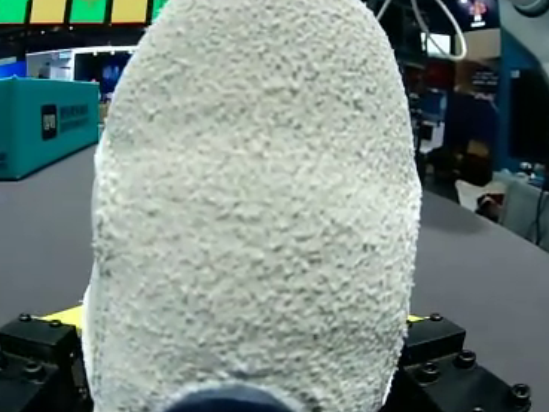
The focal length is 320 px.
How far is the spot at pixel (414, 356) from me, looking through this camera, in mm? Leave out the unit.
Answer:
71
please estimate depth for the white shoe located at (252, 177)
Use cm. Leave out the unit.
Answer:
5.1
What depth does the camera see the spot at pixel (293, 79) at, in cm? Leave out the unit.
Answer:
5.2
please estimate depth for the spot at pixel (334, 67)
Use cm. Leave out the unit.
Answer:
5.3
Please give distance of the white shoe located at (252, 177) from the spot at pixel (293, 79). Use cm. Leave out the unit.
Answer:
1.9
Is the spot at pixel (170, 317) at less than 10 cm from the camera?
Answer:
Yes
